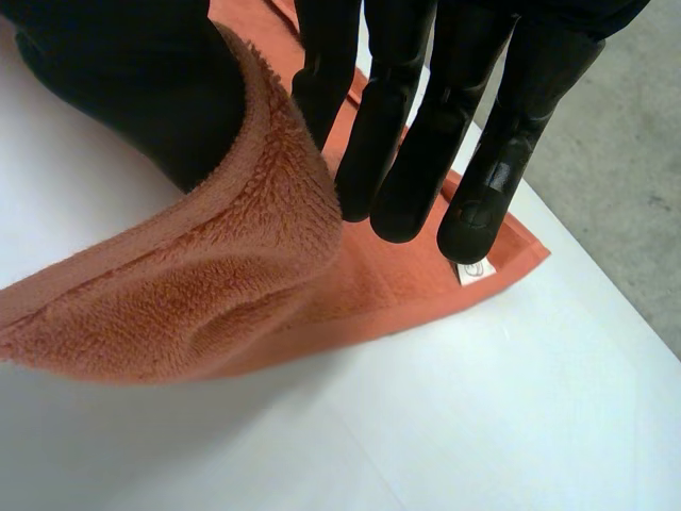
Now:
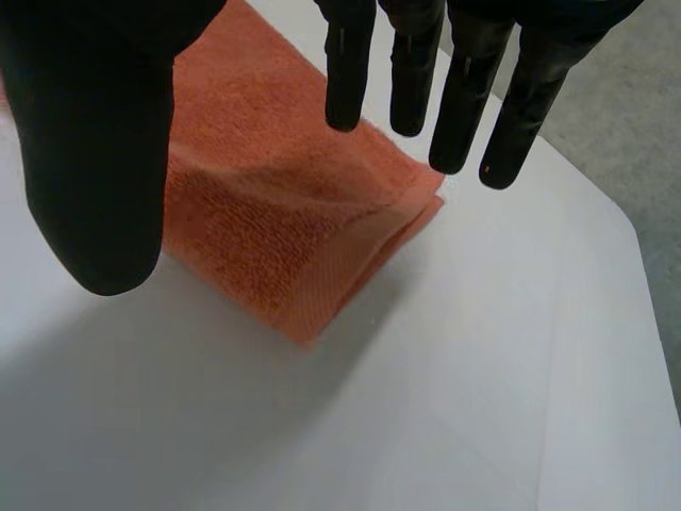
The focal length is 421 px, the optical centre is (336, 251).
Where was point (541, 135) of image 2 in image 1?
[608, 277]
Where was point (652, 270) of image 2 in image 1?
out of view
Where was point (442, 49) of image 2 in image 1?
[521, 177]
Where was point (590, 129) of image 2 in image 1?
[662, 283]
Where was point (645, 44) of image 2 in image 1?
out of view
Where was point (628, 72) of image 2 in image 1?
out of view
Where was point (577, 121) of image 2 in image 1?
[649, 273]
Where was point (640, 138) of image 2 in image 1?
out of view
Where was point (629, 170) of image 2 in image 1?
out of view
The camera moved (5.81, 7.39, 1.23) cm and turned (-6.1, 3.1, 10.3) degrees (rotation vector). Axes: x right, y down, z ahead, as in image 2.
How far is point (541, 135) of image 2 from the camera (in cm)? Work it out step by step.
In image 1: (608, 277)
Lens distortion: small
Corrected for the turn = (608, 277) rotated by (6.1, -3.1, -10.3) degrees = (574, 187)
Disparity in y = 187 - 135 = 52 px
Pixels from centre = 187 - 251 = -64 px
Depth = (focal length × move down - pixels from centre × move ahead) / disparity = (421 × 7.39 - (-64) × 1.23) / 52 = (3111.19 - (-78.72)) / 52 = 3189.91 / 52 = 61.3 cm
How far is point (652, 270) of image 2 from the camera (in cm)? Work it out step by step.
In image 1: out of view, so can't triangulate
Depth by eye ≈ 62.2 cm
